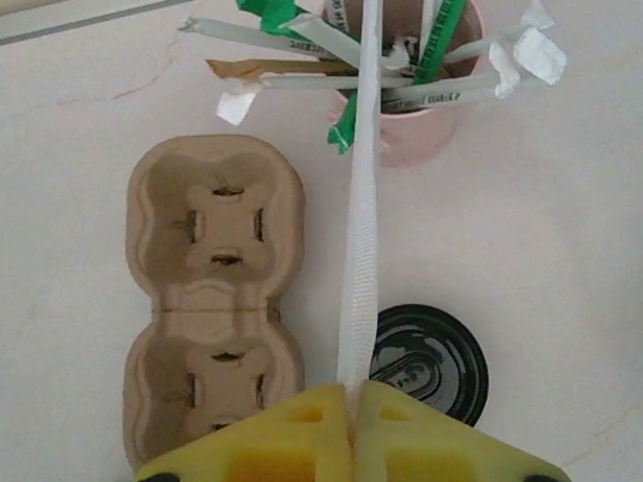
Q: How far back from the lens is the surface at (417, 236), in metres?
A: Roughly 0.398 m from the viewpoint.
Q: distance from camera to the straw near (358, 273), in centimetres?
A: Close to 10.9 cm.
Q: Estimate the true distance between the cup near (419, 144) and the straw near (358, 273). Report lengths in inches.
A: It's about 10.2 in.
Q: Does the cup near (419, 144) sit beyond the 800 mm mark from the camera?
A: No.
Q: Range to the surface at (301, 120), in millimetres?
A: It's about 420 mm away.
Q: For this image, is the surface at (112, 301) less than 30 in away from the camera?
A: Yes.
